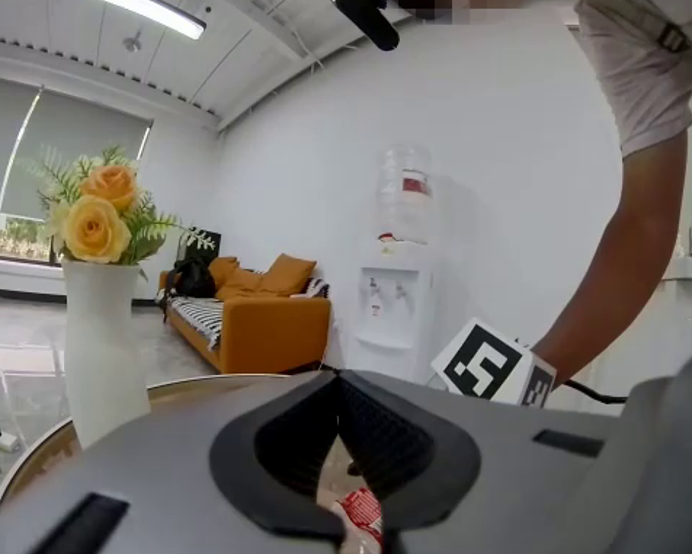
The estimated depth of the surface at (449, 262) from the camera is 103 centimetres.
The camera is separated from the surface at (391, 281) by 87 centimetres.
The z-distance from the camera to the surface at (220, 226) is 254 centimetres.
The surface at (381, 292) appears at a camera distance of 90 centimetres.
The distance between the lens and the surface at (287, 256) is 163 centimetres.
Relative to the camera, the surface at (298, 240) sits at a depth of 165 centimetres.
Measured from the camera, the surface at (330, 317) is 143 centimetres away.
